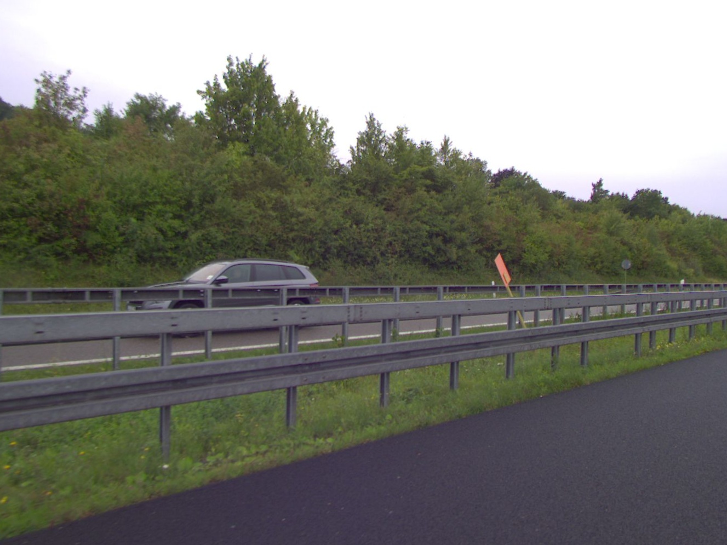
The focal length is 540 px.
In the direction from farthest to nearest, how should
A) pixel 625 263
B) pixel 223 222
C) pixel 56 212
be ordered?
pixel 625 263 > pixel 223 222 > pixel 56 212

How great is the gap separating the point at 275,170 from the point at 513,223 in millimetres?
18928

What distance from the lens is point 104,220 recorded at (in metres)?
19.8

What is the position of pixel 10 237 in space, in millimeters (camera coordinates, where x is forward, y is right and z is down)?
(18554, -12276, -1169)

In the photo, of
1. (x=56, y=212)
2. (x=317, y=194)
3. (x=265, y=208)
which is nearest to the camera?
(x=56, y=212)

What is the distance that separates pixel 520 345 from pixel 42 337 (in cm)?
584

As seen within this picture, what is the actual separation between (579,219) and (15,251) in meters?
52.2

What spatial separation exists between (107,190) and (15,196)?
3.15m

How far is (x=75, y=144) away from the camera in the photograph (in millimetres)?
22892

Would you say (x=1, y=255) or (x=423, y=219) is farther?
(x=423, y=219)

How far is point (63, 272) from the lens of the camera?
61.5 ft

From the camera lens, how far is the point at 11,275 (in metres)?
17.7

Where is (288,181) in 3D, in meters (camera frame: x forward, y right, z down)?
(27.17, -3.74, -4.40)

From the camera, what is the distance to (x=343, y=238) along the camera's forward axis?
28.3m

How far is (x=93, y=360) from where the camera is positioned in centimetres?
809

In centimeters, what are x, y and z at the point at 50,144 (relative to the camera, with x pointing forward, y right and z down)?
(1949, -1138, -447)

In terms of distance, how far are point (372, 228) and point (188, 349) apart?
2029cm

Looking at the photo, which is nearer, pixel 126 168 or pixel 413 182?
pixel 126 168

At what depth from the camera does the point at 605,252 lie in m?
48.3

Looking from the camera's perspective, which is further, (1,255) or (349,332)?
(1,255)

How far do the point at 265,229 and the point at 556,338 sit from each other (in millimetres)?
18840

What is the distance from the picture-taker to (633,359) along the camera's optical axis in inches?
370

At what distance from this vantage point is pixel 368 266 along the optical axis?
2935cm
